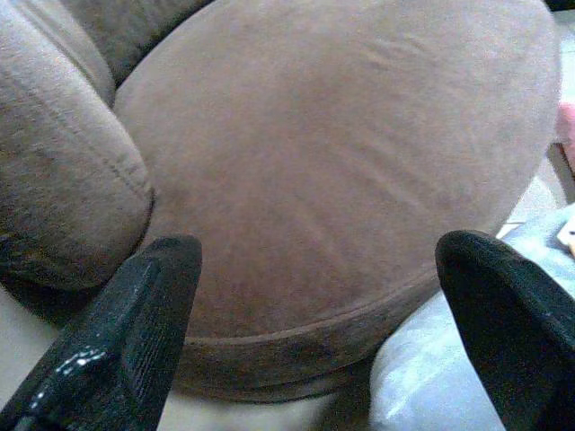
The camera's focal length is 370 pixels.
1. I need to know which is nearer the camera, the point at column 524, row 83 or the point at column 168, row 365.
the point at column 168, row 365
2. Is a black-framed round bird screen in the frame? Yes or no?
no
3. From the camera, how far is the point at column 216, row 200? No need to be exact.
305 millimeters
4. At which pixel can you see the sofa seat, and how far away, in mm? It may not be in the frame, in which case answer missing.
column 341, row 152, 300 millimeters
